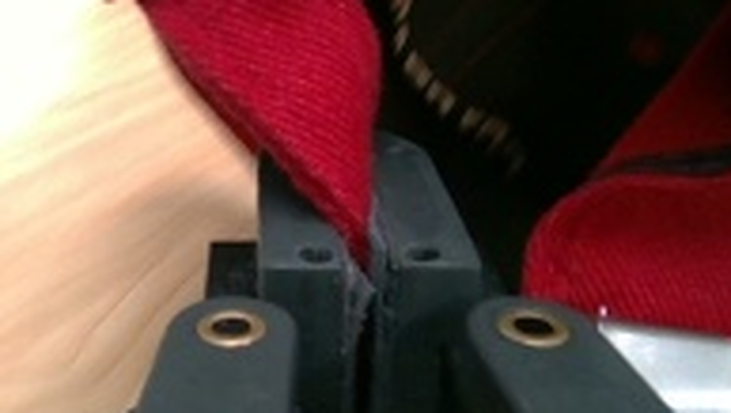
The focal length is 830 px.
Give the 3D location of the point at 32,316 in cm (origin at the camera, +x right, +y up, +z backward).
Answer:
(-11.6, -3.8, -27.5)

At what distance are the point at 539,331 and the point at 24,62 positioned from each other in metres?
0.341

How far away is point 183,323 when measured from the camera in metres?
0.072

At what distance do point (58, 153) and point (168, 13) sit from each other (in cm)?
26.2

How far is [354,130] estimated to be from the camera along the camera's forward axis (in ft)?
0.295

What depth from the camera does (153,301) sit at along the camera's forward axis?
0.293 m

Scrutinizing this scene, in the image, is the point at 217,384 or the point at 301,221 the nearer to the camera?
the point at 217,384

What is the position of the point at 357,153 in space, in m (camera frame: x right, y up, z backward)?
(-0.001, 0.006, -0.090)

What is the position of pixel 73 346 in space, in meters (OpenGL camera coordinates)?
(-0.099, -0.048, -0.272)

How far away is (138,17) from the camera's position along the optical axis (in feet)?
1.327

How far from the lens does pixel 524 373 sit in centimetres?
6.9

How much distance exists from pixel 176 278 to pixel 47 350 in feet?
0.178

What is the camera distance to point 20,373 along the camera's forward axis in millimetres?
260

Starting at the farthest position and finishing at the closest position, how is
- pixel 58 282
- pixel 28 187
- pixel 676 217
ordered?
pixel 28 187 → pixel 58 282 → pixel 676 217

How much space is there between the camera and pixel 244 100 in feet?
0.290

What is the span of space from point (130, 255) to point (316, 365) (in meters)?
0.239

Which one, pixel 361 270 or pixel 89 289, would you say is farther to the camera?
pixel 89 289

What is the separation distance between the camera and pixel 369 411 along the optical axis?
0.287ft

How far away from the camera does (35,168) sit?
1.048 ft

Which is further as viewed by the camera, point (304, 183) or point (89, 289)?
point (89, 289)

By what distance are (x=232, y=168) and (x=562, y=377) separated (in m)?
0.292

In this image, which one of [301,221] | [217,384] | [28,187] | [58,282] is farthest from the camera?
[28,187]
